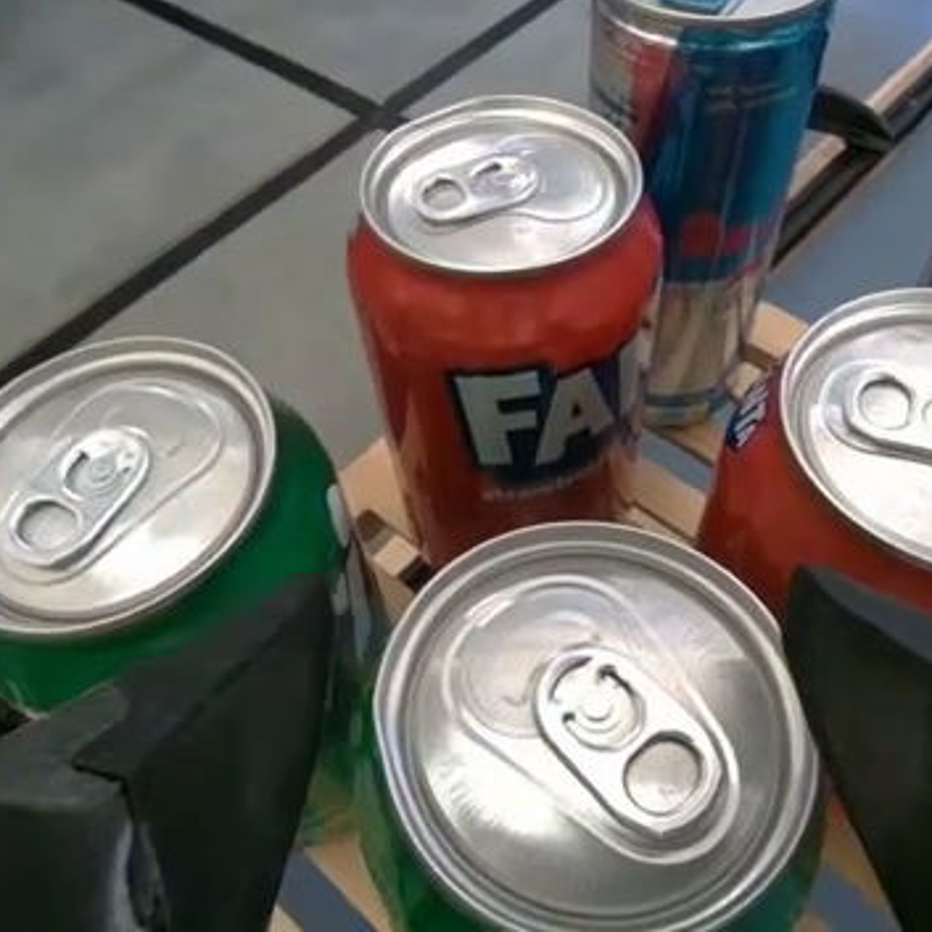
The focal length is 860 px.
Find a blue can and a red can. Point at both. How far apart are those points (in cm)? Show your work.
Blue can: at (703, 46), depth ≈ 17.3 cm
Red can: at (505, 241), depth ≈ 14.5 cm
Offset across the image ≈ 6.3 cm
Depth offset = 17.3 − 14.5 = 2.8 cm
Straight-line distance = √(offset across the image² + depth offset²) = √(6.3² + 2.8²) = 6.9 cm
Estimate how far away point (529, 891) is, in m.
0.092
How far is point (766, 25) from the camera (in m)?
0.170
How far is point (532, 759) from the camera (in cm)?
9.9
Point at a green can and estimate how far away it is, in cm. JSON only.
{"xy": [135, 497], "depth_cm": 11.9}
